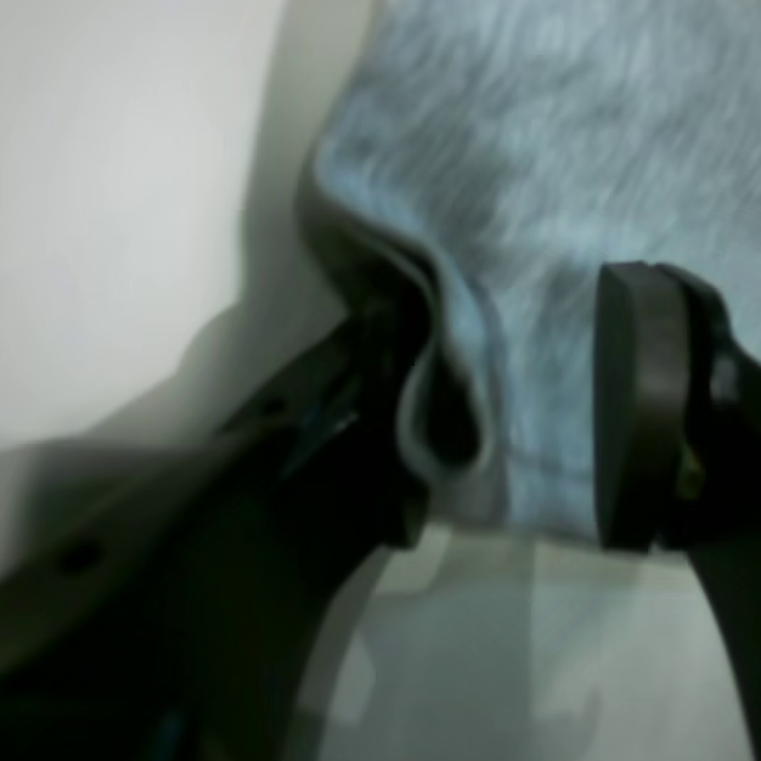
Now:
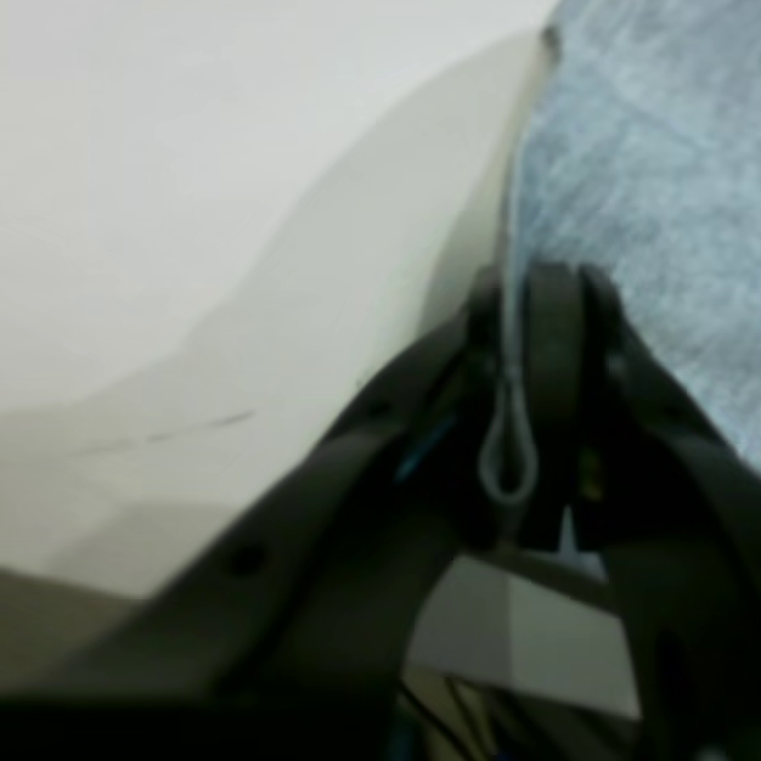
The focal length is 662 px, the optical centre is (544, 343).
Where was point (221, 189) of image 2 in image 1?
out of view
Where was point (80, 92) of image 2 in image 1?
out of view
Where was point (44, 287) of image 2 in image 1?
out of view
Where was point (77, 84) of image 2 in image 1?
out of view
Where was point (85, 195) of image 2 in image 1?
out of view
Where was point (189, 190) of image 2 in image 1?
out of view
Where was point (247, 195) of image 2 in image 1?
out of view
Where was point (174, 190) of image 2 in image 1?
out of view
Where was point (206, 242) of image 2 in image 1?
out of view
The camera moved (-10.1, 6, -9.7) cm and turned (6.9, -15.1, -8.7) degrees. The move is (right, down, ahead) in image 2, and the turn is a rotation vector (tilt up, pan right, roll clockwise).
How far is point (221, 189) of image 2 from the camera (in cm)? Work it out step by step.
In image 1: out of view, so can't triangulate
Depth ≈ 11.9 cm
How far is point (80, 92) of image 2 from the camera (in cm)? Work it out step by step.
In image 1: out of view, so can't triangulate
Depth ≈ 10.7 cm
